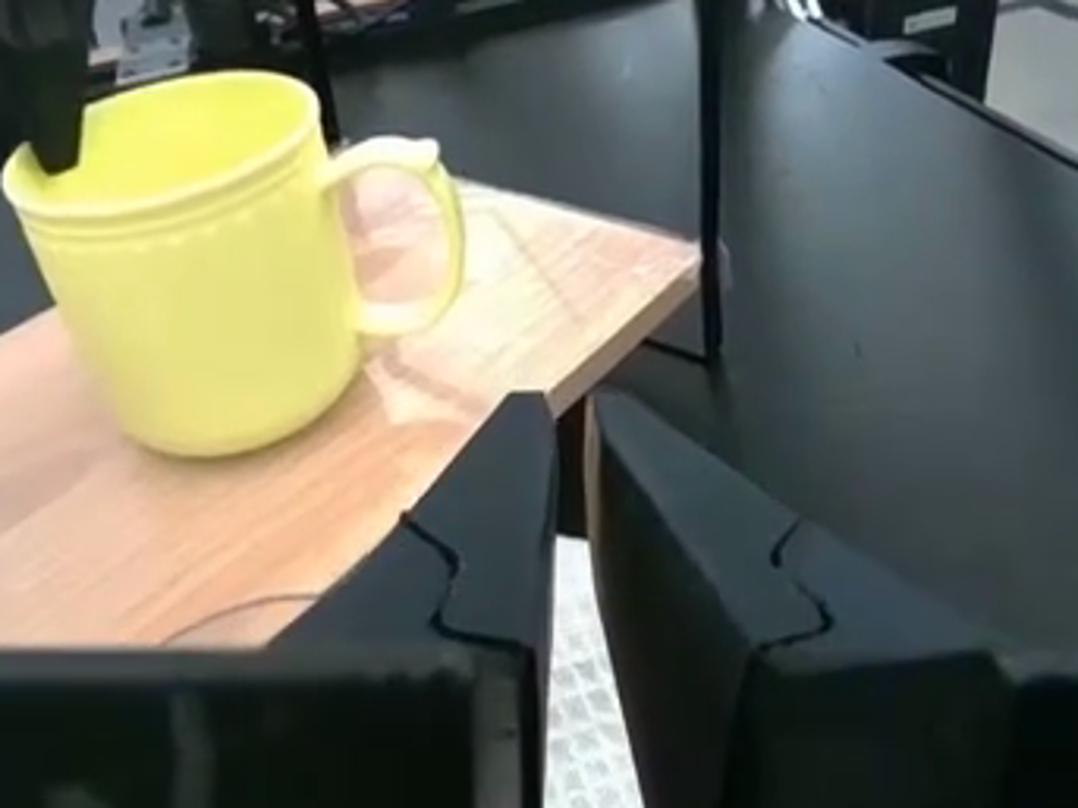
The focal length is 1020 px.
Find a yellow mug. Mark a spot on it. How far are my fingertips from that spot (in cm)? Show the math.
Where the fingertips would meet: at (570, 445), depth ≈ 11.0 cm
Yellow mug: at (187, 231), depth ≈ 26.1 cm
Ahead = object depth - fingertip depth = 26.1 - 11.0 = 15.1 cm
Right of the fingertips ≈ -8.4 cm
Down from the fingertips ≈ -2.8 cm
Total distance = sqrt(ahead^2 + right^2 + down^2) = sqrt(15.1^2 + (-8.4)^2 + (-2.8)^2) = 17.5 cm
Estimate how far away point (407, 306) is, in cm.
32.2
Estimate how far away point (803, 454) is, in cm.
32.3
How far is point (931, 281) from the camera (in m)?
0.391
